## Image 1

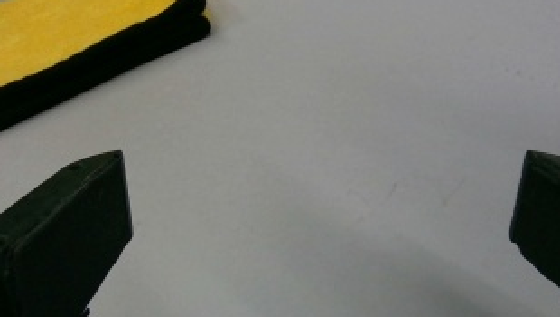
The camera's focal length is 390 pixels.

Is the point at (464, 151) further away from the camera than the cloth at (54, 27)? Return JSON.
{"result": false}
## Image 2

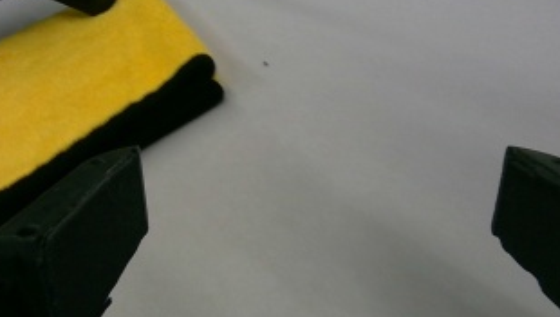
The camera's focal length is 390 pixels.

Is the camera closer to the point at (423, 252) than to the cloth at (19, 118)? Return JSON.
{"result": true}
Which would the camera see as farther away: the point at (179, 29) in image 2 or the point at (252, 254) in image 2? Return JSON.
{"result": "point at (179, 29) in image 2"}
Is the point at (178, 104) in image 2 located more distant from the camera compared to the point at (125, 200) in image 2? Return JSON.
{"result": true}
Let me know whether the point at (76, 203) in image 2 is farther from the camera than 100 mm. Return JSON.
{"result": false}
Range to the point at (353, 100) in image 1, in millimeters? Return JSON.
{"result_mm": 184}
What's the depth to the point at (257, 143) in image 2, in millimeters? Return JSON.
{"result_mm": 183}
